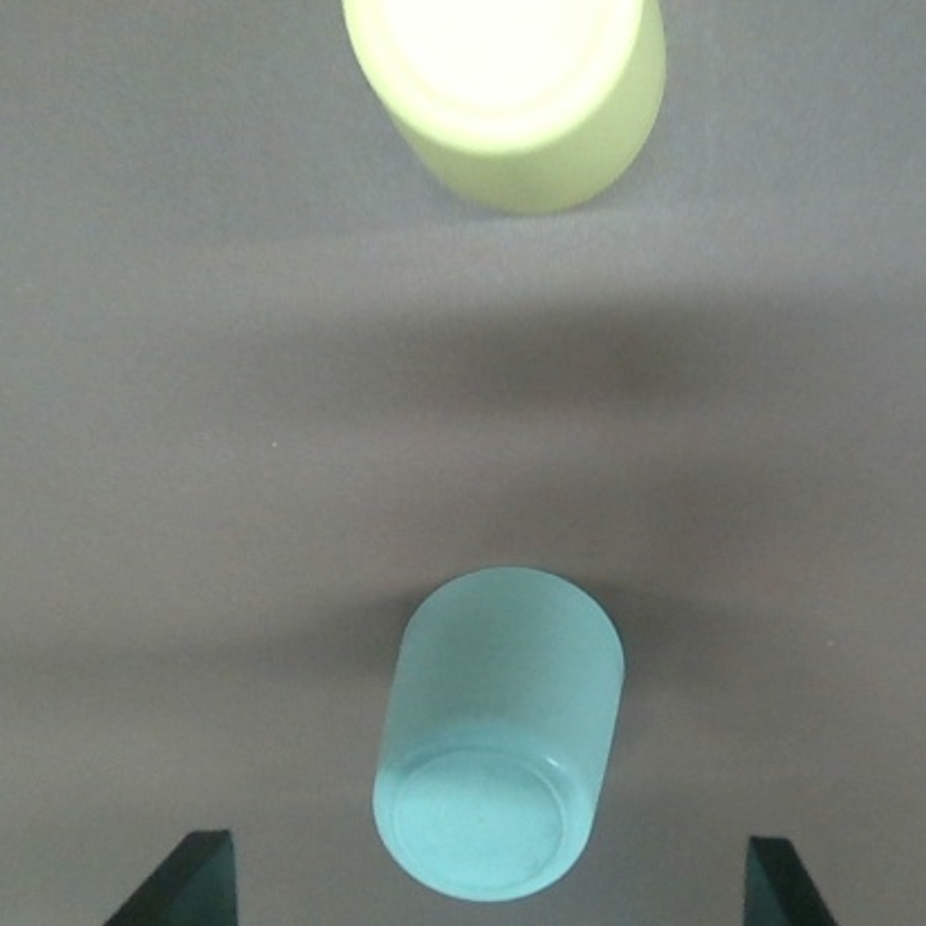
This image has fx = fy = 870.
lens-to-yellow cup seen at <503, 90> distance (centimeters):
16.5
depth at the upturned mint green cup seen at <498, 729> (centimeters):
21.4
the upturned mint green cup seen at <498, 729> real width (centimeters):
6.2
